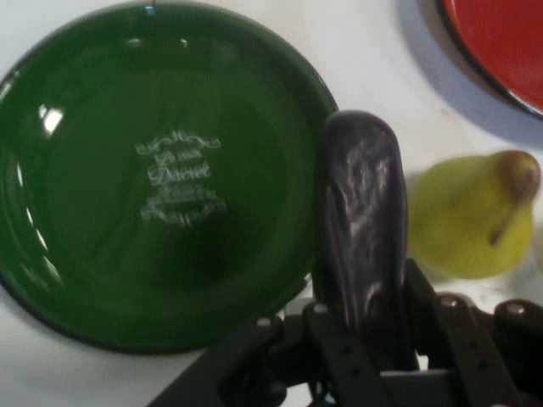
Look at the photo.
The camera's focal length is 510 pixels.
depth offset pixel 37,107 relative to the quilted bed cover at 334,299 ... Not in this picture
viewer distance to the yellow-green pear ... 0.276 metres
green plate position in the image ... 111,255
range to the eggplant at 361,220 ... 0.166 metres
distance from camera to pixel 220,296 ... 0.312 metres
